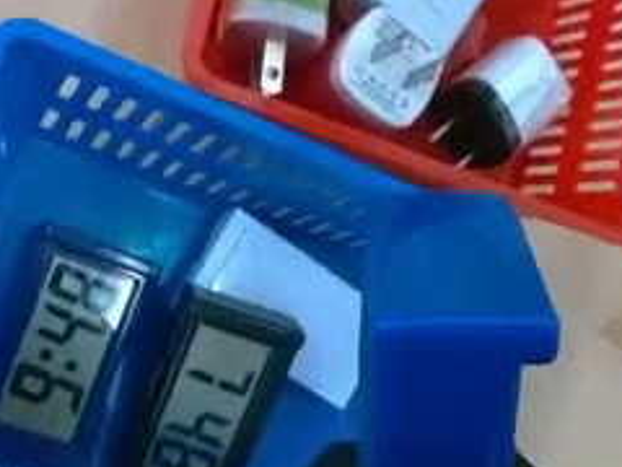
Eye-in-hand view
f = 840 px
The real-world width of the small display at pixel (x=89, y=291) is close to 2.3 cm.
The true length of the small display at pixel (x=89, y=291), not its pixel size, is 5.0 cm.
